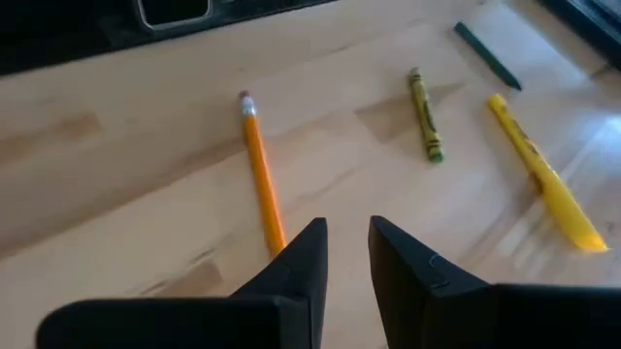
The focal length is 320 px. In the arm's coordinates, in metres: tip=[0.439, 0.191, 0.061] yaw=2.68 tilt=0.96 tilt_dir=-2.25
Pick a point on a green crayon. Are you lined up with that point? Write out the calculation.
Green crayon: pixel (425, 114)
Where the gripper would land if lowered straight down: (302, 273)
Error right in the picture ≈ 0.087 m
Error up in the picture ≈ 0.118 m
Picture right, in the arm's axes = (cos(yaw), sin(yaw)) = (cos(2.68), sin(2.68)) = (-0.895, 0.445)
Picture up, in the arm's axes = (-sin(yaw), cos(yaw)) = (-0.445, -0.895)
Move = error right * picture right + error up * picture up = 0.087 * (-0.895, 0.445) + 0.118 * (-0.445, -0.895) = (-0.130, -0.067) m
New position = tip + move = (0.439, 0.191) + (-0.130, -0.067) = (0.309, 0.124) m
Length of the move = sqrt((-0.130)^2 + (-0.067)^2) = 0.146 m
Lined up (within 0.02 m)? 0.146 >= 0.02, so no
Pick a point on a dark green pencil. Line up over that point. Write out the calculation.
Dark green pencil: pixel (489, 56)
Where the gripper would land if lowered straight down: (302, 273)
Error right in the picture ≈ 0.174 m
Error up in the picture ≈ 0.212 m
Picture right, in the arm's axes = (cos(yaw), sin(yaw)) = (cos(2.68), sin(2.68)) = (-0.895, 0.445)
Picture up, in the arm's axes = (-sin(yaw), cos(yaw)) = (-0.445, -0.895)
Move = error right * picture right + error up * picture up = 0.174 * (-0.895, 0.445) + 0.212 * (-0.445, -0.895) = (-0.250, -0.112) m
New position = tip + move = (0.439, 0.191) + (-0.250, -0.112) = (0.189, 0.079) m
Length of the move = sqrt((-0.250)^2 + (-0.112)^2) = 0.274 m
Lined up already (within 0.02 m)? 0.274 >= 0.02, so no
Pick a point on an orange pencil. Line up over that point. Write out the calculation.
Orange pencil: pixel (259, 166)
Where the gripper would land if lowered straight down: (302, 273)
Error right in the picture ≈ -0.027 m
Error up in the picture ≈ 0.054 m
Picture right, in the arm's axes = (cos(yaw), sin(yaw)) = (cos(2.68), sin(2.68)) = (-0.895, 0.445)
Picture up, in the arm's axes = (-sin(yaw), cos(yaw)) = (-0.445, -0.895)
Move = error right * picture right + error up * picture up = -0.027 * (-0.895, 0.445) + 0.054 * (-0.445, -0.895) = (0.000, -0.060) m
New position = tip + move = (0.439, 0.191) + (0.000, -0.060) = (0.439, 0.131) m
Length of the move = sqrt(0.000^2 + (-0.060)^2) = 0.060 m
Lined up already (within 0.02 m)? 0.060 >= 0.02, so no
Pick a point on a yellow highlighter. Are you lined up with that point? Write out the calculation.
Yellow highlighter: pixel (543, 181)
Where the gripper would land if lowered straight down: (302, 273)
Error right in the picture ≈ 0.180 m
Error up in the picture ≈ 0.077 m
Picture right, in the arm's axes = (cos(yaw), sin(yaw)) = (cos(2.68), sin(2.68)) = (-0.895, 0.445)
Picture up, in the arm's axes = (-sin(yaw), cos(yaw)) = (-0.445, -0.895)
Move = error right * picture right + error up * picture up = 0.180 * (-0.895, 0.445) + 0.077 * (-0.445, -0.895) = (-0.195, 0.011) m
New position = tip + move = (0.439, 0.191) + (-0.195, 0.011) = (0.244, 0.202) m
Length of the move = sqrt((-0.195)^2 + 0.011^2) = 0.195 m
Lined up (within 0.02 m)? 0.195 >= 0.02, so no
